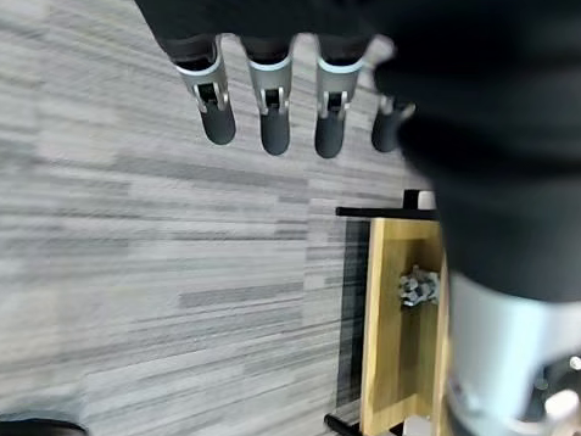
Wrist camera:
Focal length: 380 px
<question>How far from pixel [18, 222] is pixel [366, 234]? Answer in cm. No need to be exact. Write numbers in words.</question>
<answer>Seventy centimetres.</answer>
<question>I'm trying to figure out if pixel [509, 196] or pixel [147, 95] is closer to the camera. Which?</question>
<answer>Pixel [509, 196].</answer>
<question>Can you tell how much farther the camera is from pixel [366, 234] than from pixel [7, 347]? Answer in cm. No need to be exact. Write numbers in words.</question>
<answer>Forty-two centimetres.</answer>
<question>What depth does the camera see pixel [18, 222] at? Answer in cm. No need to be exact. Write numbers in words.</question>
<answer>Fifty-five centimetres.</answer>
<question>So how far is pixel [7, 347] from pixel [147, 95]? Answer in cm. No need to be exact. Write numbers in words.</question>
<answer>Forty-one centimetres.</answer>
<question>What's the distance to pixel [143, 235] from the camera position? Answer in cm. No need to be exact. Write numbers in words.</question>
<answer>Sixty-five centimetres.</answer>
